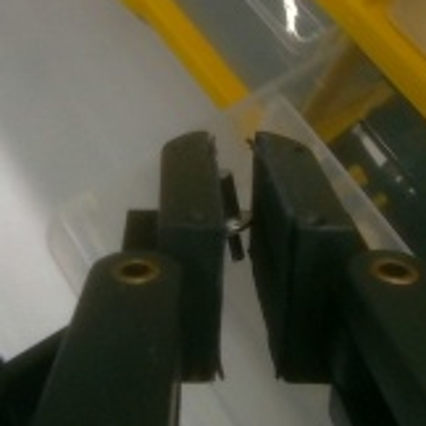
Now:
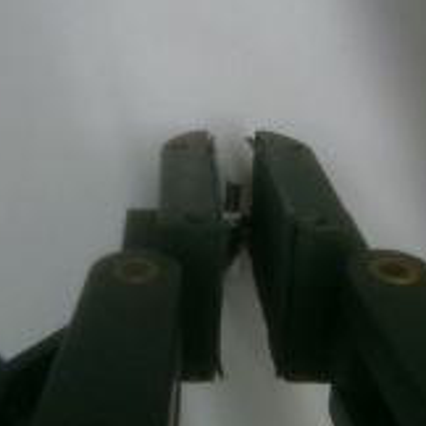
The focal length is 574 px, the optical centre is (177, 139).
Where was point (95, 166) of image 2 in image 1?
out of view
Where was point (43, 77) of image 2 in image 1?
out of view
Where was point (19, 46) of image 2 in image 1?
out of view
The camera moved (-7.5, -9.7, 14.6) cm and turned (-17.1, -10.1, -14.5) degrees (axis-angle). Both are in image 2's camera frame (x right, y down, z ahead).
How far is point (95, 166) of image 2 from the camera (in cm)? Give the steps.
In image 1: out of view, so can't triangulate
Depth by eye ≈ 11.4 cm
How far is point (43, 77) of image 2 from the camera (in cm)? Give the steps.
In image 1: out of view, so can't triangulate
Depth by eye ≈ 11.7 cm
